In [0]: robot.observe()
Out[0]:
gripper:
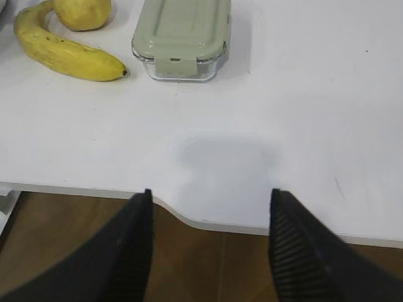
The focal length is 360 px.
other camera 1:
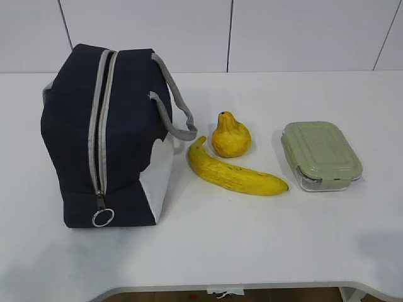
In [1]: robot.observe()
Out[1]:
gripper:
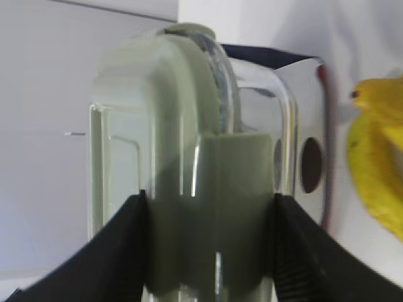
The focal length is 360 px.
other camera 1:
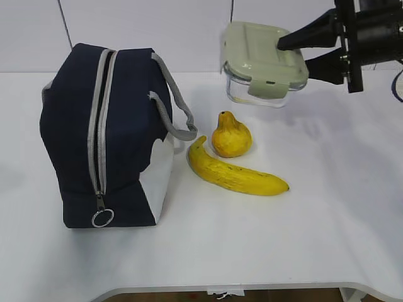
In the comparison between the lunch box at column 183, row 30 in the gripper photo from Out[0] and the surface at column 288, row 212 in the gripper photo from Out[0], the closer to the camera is the surface at column 288, row 212 in the gripper photo from Out[0].
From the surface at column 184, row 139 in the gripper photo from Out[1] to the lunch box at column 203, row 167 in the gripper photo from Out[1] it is 1.0 centimeters.
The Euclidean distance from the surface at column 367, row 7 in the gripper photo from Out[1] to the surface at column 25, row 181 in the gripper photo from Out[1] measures 95.2 centimeters.
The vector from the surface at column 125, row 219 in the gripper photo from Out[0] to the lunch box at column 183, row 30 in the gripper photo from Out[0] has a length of 33.9 centimeters.
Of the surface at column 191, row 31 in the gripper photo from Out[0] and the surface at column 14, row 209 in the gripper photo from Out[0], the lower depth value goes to the surface at column 191, row 31 in the gripper photo from Out[0].
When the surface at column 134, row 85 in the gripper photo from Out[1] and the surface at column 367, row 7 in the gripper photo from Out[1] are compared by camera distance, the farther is the surface at column 367, row 7 in the gripper photo from Out[1].
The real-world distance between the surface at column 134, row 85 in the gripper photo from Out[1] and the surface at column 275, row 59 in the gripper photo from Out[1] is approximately 30.0 centimeters.
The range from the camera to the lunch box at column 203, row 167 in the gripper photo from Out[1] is 9.6 centimeters.
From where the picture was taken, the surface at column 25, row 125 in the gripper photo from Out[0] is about 41.3 centimeters away.
